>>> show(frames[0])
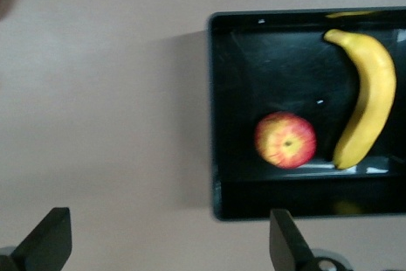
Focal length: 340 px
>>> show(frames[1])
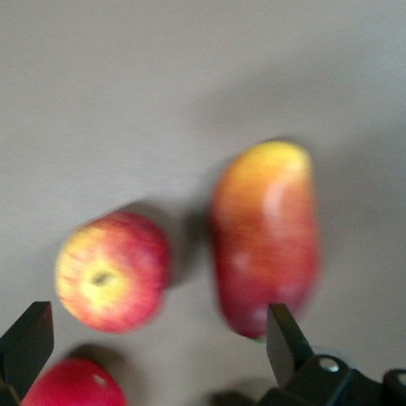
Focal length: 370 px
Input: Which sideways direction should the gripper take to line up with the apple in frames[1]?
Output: left
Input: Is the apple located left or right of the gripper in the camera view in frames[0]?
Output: right
